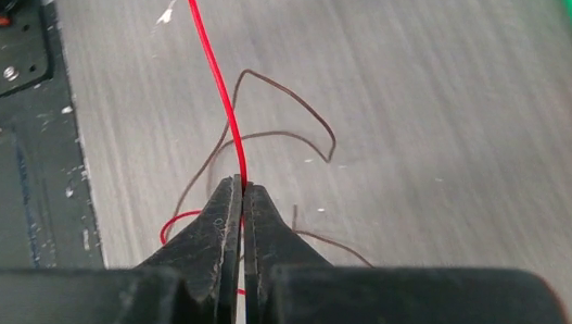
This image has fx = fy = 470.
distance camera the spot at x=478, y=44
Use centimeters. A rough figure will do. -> Roughly 31 cm.
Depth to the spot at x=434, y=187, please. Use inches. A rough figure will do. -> Roughly 12 in.
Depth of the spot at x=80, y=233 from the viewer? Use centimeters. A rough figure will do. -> Roughly 37 cm.
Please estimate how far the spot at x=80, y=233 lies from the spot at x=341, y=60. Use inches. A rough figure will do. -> Roughly 10 in.
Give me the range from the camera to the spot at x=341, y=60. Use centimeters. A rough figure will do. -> Roughly 33 cm.
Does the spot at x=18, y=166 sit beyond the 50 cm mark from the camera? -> No.
